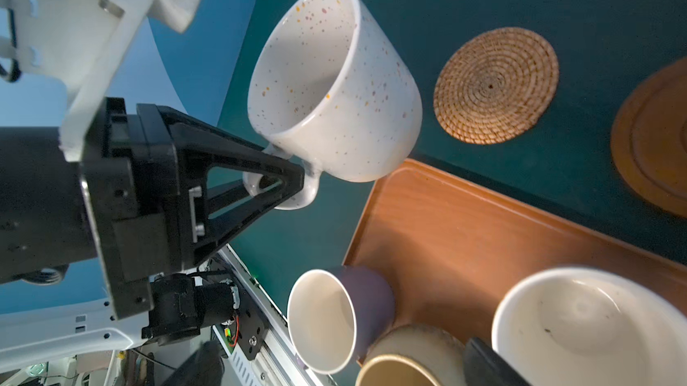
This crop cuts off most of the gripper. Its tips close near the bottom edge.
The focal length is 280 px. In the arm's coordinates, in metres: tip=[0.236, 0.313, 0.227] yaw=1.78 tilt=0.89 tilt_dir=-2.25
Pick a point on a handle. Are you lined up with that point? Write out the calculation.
Handle: at (302, 199)
Going straight down, the gripper lands at: (473, 288)
Error right in the image: about -0.071 m
Error up in the image: about 0.065 m
Image right, in the arm's axes = (cos(yaw), sin(yaw)) = (cos(1.78), sin(1.78)) = (-0.208, 0.978)
Image up, in the arm's axes = (-sin(yaw), cos(yaw)) = (-0.978, -0.208)
Move = error right * image right + error up * image up = -0.071 * (-0.208, 0.978) + 0.065 * (-0.978, -0.208) = (-0.049, -0.083) m
Goal = tip + move = (0.236, 0.313) + (-0.049, -0.083) = (0.187, 0.230) m
Length of the move = sqrt((-0.049)^2 + (-0.083)^2) = 0.096 m
Lined up (within 0.02 m)? 0.096 >= 0.02, so no
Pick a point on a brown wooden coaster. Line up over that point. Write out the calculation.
Brown wooden coaster: at (496, 83)
Going straight down, the gripper lands at: (473, 288)
Error right in the image: about 0.036 m
Error up in the image: about 0.179 m
Image right, in the arm's axes = (cos(yaw), sin(yaw)) = (cos(1.78), sin(1.78)) = (-0.208, 0.978)
Image up, in the arm's axes = (-sin(yaw), cos(yaw)) = (-0.978, -0.208)
Move = error right * image right + error up * image up = 0.036 * (-0.208, 0.978) + 0.179 * (-0.978, -0.208) = (-0.183, -0.002) m
Goal = tip + move = (0.236, 0.313) + (-0.183, -0.002) = (0.053, 0.311) m
Length of the move = sqrt((-0.183)^2 + (-0.002)^2) = 0.183 m
Lined up before the move (within 0.02 m)? 0.183 >= 0.02, so no
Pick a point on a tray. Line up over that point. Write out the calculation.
Tray: at (450, 239)
Going straight down, the gripper lands at: (473, 288)
Error right in the image: about -0.018 m
Error up in the image: about 0.044 m
Image right, in the arm's axes = (cos(yaw), sin(yaw)) = (cos(1.78), sin(1.78)) = (-0.208, 0.978)
Image up, in the arm's axes = (-sin(yaw), cos(yaw)) = (-0.978, -0.208)
Move = error right * image right + error up * image up = -0.018 * (-0.208, 0.978) + 0.044 * (-0.978, -0.208) = (-0.039, -0.027) m
Goal = tip + move = (0.236, 0.313) + (-0.039, -0.027) = (0.197, 0.286) m
Length of the move = sqrt((-0.039)^2 + (-0.027)^2) = 0.047 m
Lined up before the move (within 0.02 m)? 0.047 >= 0.02, so no
